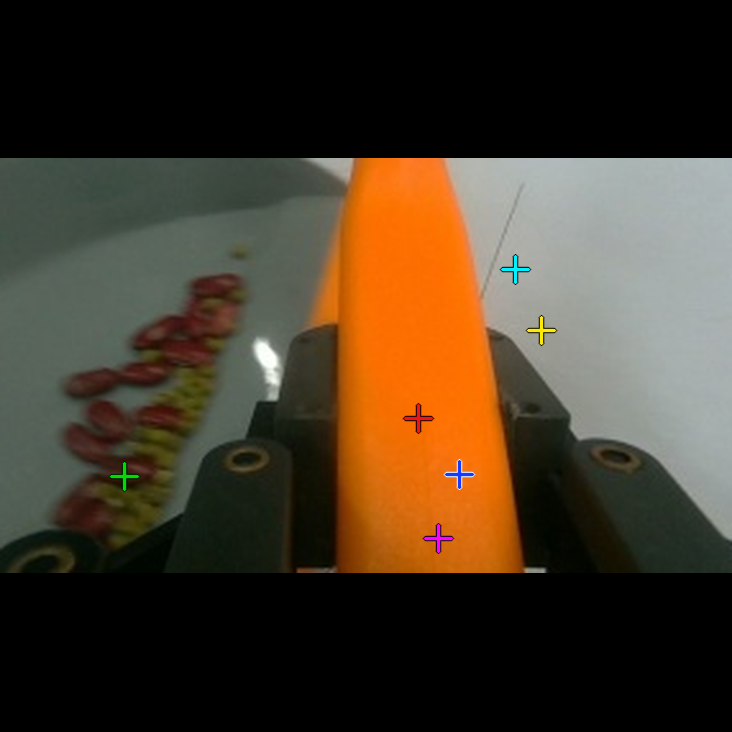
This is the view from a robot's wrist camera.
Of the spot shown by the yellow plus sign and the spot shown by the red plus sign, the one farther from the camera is the spot shown by the yellow plus sign.
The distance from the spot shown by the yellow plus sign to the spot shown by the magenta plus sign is 0.104m.
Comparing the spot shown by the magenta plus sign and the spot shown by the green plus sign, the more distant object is the spot shown by the green plus sign.
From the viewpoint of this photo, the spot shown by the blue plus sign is 0.073m away.
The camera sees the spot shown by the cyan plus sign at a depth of 0.171m.
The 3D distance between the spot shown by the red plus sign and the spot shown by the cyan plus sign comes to 0.108m.
